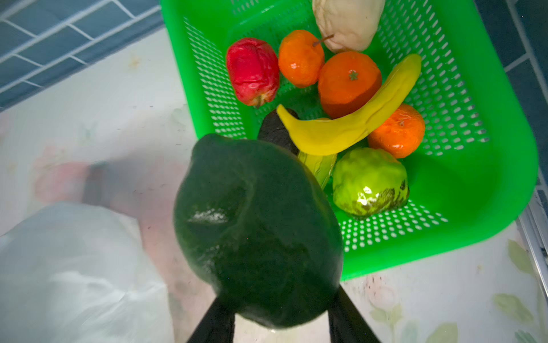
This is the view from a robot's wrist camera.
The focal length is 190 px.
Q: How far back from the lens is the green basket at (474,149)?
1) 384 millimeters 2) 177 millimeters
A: 2
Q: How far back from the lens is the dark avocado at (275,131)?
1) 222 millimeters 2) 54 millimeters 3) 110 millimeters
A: 1
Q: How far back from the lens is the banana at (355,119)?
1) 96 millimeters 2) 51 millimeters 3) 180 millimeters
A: 3
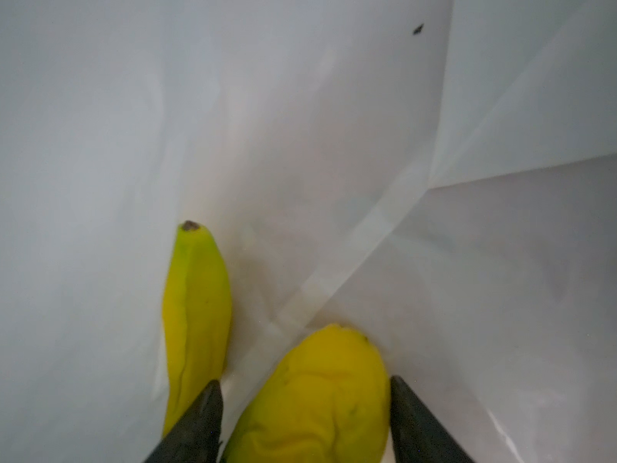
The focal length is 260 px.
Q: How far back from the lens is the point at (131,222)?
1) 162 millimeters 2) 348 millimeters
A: 1
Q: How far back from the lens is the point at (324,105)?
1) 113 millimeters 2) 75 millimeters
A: 1
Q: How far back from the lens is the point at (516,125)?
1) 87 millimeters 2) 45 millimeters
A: 1
